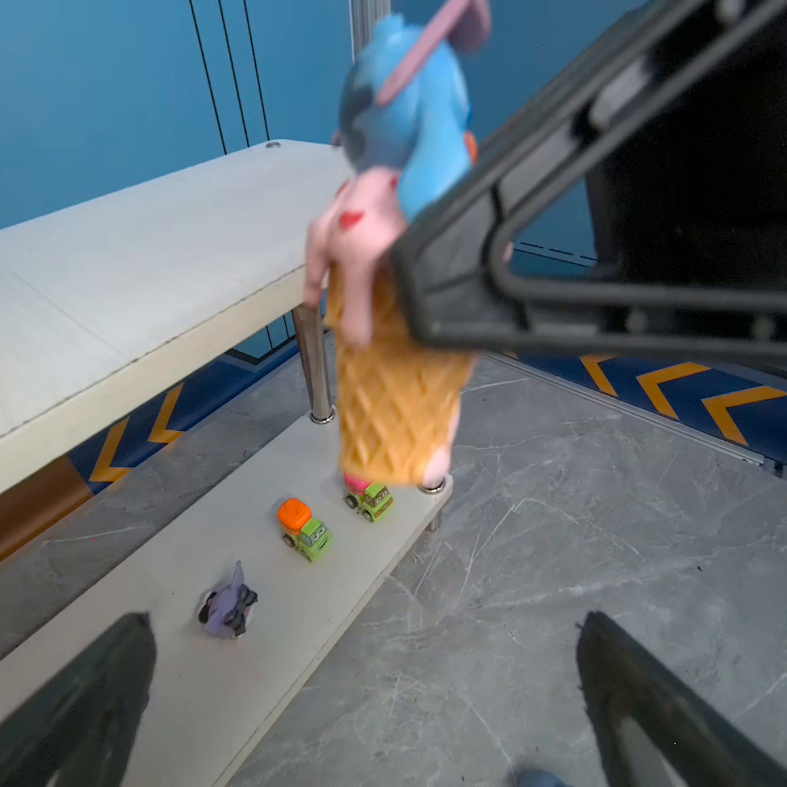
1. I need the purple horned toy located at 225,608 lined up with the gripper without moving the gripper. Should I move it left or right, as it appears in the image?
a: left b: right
b: right
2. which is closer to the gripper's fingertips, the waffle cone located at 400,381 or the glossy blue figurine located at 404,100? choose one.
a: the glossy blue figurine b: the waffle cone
b: the waffle cone
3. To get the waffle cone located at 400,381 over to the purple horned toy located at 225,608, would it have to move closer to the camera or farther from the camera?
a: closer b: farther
b: farther
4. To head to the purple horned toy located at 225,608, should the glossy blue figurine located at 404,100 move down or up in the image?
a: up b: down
b: down
